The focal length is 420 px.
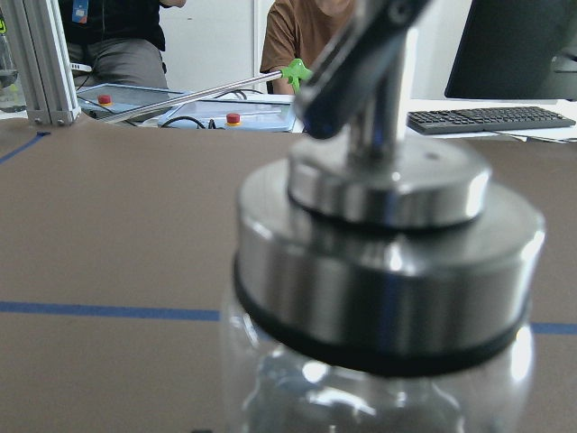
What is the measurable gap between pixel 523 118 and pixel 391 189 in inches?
40.48

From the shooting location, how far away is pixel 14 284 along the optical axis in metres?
0.302

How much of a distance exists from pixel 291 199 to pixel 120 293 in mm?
152

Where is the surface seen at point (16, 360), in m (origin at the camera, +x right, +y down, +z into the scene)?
(-0.160, 0.085, 0.243)

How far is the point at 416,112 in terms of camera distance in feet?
3.557

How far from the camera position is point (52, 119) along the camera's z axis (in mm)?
601

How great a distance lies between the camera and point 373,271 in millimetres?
189

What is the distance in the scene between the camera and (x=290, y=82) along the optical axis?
116.3cm

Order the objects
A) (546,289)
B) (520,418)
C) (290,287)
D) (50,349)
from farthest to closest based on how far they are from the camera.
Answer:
(546,289) → (50,349) → (520,418) → (290,287)

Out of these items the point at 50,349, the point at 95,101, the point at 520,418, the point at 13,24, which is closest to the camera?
the point at 520,418

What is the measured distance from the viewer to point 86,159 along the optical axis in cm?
51.6

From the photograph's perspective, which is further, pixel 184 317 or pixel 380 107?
pixel 184 317

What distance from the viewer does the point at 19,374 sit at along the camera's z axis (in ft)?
0.767

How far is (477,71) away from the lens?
691mm

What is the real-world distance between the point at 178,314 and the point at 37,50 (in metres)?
0.475

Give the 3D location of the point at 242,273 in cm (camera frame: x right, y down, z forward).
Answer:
(-2.5, 3.1, 22.1)

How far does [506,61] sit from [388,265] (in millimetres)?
651

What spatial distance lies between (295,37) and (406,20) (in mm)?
1440

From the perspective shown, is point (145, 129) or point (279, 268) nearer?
point (279, 268)

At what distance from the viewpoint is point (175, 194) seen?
17.37 inches

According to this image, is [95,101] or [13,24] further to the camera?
[95,101]

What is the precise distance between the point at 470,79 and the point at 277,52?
0.946 m

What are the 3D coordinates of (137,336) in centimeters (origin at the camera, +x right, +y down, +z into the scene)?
(-9.6, 7.6, 26.3)
